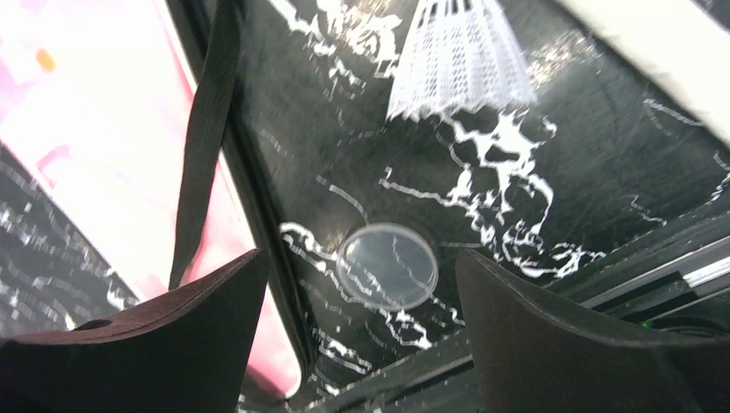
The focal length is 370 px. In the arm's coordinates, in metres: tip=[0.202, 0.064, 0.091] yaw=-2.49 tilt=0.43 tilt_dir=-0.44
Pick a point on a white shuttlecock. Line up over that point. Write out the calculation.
White shuttlecock: at (462, 68)
Going straight down, the gripper lands at: (391, 181)
Error right in the image ≈ 0.033 m
Error up in the image ≈ 0.064 m
Image right, in the arm's axes = (cos(yaw), sin(yaw)) = (cos(-2.49), sin(-2.49)) = (-0.795, -0.606)
Image up, in the arm's axes = (-sin(yaw), cos(yaw)) = (0.606, -0.795)
Move = error right × image right + error up × image up = 0.033 × (-0.795, -0.606) + 0.064 × (0.606, -0.795) = (0.013, -0.071) m
New position = tip + move = (0.202, 0.064) + (0.013, -0.071) = (0.215, -0.007) m
Distance to move = √(0.013² + (-0.071)²) = 0.072 m
Lined up before the move (within 0.02 m)? 0.072 ≥ 0.02, so no
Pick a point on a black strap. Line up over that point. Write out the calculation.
Black strap: at (213, 95)
Going straight down, the gripper lands at: (391, 181)
Error right in the image ≈ -0.096 m
Error up in the image ≈ 0.049 m
Image right, in the arm's axes = (cos(yaw), sin(yaw)) = (cos(-2.49), sin(-2.49)) = (-0.795, -0.606)
Image up, in the arm's axes = (-sin(yaw), cos(yaw)) = (0.606, -0.795)
Move = error right × image right + error up × image up = -0.096 × (-0.795, -0.606) + 0.049 × (0.606, -0.795) = (0.106, 0.019) m
New position = tip + move = (0.202, 0.064) + (0.106, 0.019) = (0.308, 0.083) m
Distance to move = √(0.106² + 0.019²) = 0.108 m
Lined up before the move (within 0.02 m)? 0.108 ≥ 0.02, so no
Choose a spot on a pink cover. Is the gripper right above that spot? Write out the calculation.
Pink cover: at (97, 94)
Going straight down, the gripper lands at: (391, 181)
Error right in the image ≈ -0.170 m
Error up in the image ≈ 0.048 m
Image right, in the arm's axes = (cos(yaw), sin(yaw)) = (cos(-2.49), sin(-2.49)) = (-0.795, -0.606)
Image up, in the arm's axes = (-sin(yaw), cos(yaw)) = (0.606, -0.795)
Move = error right × image right + error up × image up = -0.170 × (-0.795, -0.606) + 0.048 × (0.606, -0.795) = (0.164, 0.065) m
New position = tip + move = (0.202, 0.064) + (0.164, 0.065) = (0.366, 0.129) m
Distance to move = √(0.164² + 0.065²) = 0.176 m
Lined up (within 0.02 m)? 0.176 ≥ 0.02, so no
